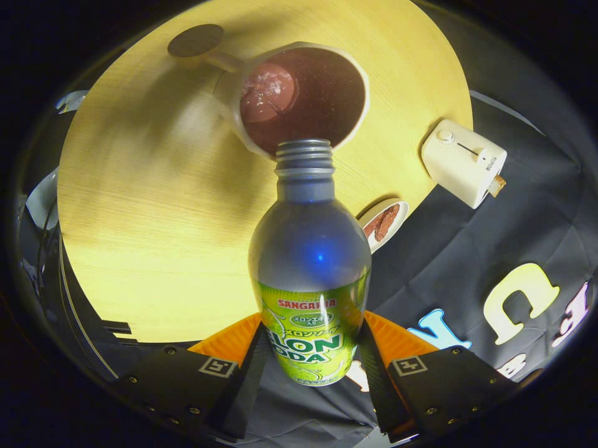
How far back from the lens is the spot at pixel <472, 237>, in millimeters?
490
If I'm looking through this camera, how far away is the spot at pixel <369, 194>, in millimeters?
411
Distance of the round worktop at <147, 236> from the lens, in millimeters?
248
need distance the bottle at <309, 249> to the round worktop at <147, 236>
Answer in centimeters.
28.9
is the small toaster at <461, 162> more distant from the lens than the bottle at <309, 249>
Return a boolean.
true
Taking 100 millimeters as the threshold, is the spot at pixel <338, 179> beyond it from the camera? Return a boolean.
true
